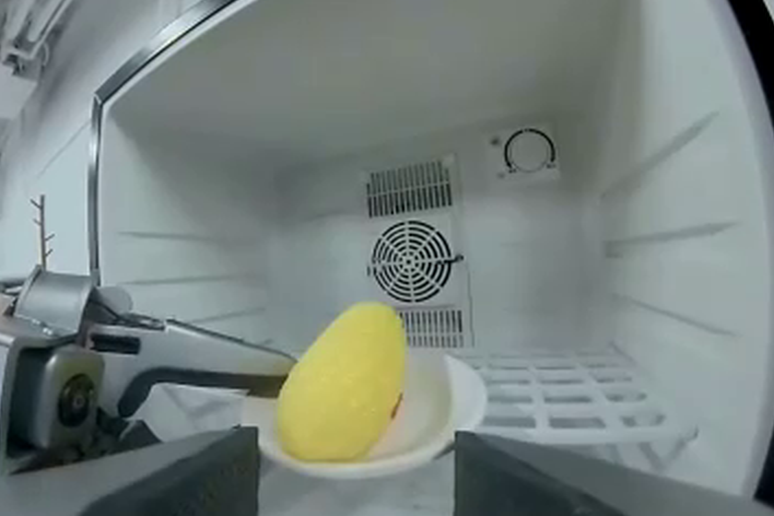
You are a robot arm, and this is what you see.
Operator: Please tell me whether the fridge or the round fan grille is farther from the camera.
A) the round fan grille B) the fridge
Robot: A
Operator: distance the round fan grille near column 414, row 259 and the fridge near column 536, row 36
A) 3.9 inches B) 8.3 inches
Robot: B
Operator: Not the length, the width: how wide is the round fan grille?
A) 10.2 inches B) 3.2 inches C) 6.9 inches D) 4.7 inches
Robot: B
